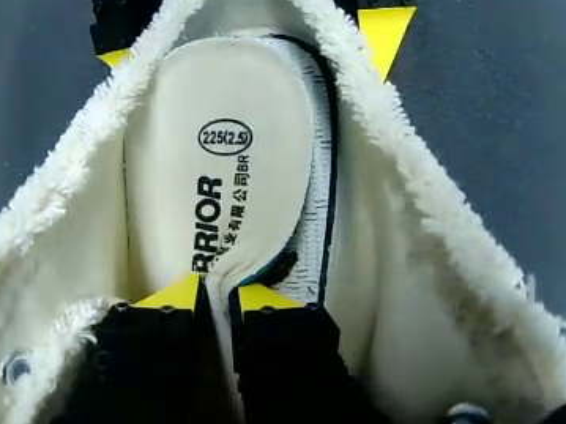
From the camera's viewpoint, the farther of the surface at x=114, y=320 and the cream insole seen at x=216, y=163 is the cream insole seen at x=216, y=163.
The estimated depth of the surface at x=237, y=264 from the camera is 3.7 inches.
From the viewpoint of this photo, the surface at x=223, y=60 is 3.3 inches away.
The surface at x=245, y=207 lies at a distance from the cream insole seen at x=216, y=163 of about 0.6 inches.
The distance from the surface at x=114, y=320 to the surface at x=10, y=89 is 6.1 inches.
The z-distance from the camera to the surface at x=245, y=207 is 3.6 inches.
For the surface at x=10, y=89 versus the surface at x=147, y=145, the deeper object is the surface at x=10, y=89.
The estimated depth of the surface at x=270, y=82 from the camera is 3.4 inches.
